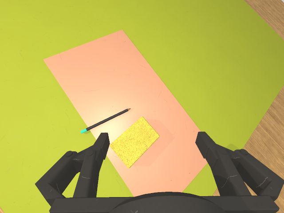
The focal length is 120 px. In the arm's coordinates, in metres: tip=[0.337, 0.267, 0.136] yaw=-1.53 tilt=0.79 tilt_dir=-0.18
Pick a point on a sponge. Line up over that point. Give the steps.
Sponge: at (134, 141)
Going straight down, the gripper lands at: (131, 139)
Offset right in the image ≈ 0.008 m
Offset up in the image ≈ -0.005 m
Image right, in the arm's axes = (cos(yaw), sin(yaw)) = (cos(-1.53), sin(-1.53)) = (0.041, -0.999)
Image up, in the arm's axes = (-sin(yaw), cos(yaw)) = (0.999, 0.041)
Move = offset right × image right + offset up × image up = 0.008 × (0.041, -0.999) + (-0.005) × (0.999, 0.041) = (-0.005, -0.008) m
New position = tip + move = (0.337, 0.267) + (-0.005, -0.008) = (0.332, 0.259) m
Length of the move = √((-0.005)² + (-0.008)²) = 0.009 m
Lined up before moving (within 0.02 m)? 0.009 < 0.02, so yes
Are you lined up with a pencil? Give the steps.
Pencil: at (104, 120)
Going straight down, the gripper lands at: (131, 139)
Offset right in the image ≈ -0.061 m
Offset up in the image ≈ 0.044 m
Image right, in the arm's axes = (cos(yaw), sin(yaw)) = (cos(-1.53), sin(-1.53)) = (0.041, -0.999)
Image up, in the arm's axes = (-sin(yaw), cos(yaw)) = (0.999, 0.041)
Move = offset right × image right + offset up × image up = -0.061 × (0.041, -0.999) + 0.044 × (0.999, 0.041) = (0.041, 0.063) m
New position = tip + move = (0.337, 0.267) + (0.041, 0.063) = (0.378, 0.330) m
Length of the move = √(0.041² + 0.063²) = 0.075 m
Lined up (within 0.02 m)? 0.075 ≥ 0.02, so no
